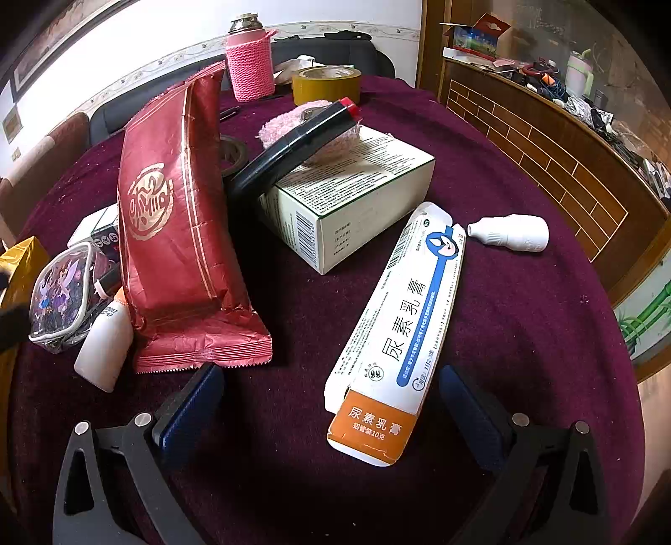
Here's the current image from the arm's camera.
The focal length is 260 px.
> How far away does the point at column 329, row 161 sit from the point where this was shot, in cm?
approximately 12.7 cm
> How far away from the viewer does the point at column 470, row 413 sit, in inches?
approximately 2.9 in
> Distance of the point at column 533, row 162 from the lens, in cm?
approximately 55.0 cm
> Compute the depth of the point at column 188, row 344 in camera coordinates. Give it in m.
approximately 0.110 m
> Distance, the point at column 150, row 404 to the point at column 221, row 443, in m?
approximately 0.044 m
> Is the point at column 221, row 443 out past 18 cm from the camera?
nope
